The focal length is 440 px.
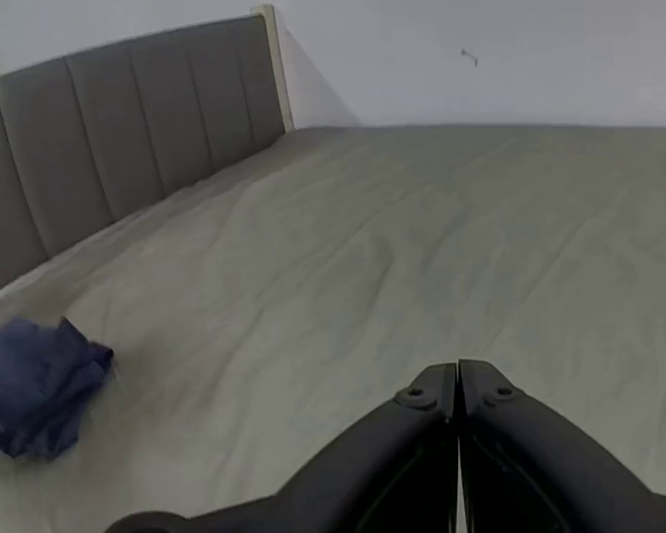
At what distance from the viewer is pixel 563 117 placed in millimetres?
892

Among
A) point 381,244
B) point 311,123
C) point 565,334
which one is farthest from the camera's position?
point 311,123

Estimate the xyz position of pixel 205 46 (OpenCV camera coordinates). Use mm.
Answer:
(-349, -518, 996)

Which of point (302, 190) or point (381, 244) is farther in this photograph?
point (302, 190)

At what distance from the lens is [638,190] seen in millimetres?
539

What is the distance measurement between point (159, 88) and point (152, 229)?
348mm

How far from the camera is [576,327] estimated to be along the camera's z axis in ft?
1.208

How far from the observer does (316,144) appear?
43.50 inches

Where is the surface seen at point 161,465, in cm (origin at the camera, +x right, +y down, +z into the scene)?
(-15.6, 17.4, 35.4)

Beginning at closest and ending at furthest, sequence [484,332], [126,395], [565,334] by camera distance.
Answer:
1. [565,334]
2. [484,332]
3. [126,395]

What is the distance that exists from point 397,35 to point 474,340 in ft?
2.977

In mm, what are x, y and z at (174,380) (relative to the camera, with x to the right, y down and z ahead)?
(-168, 121, 446)

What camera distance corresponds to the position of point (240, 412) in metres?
0.391

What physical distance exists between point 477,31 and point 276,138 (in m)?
0.655

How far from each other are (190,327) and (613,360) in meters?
0.448

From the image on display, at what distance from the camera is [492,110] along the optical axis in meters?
0.983

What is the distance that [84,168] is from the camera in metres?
0.822

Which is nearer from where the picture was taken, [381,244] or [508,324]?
[508,324]

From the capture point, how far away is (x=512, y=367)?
354mm

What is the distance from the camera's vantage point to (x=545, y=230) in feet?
1.704

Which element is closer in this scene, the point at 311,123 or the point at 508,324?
the point at 508,324

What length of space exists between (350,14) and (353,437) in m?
1.199

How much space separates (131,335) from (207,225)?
11.26 inches
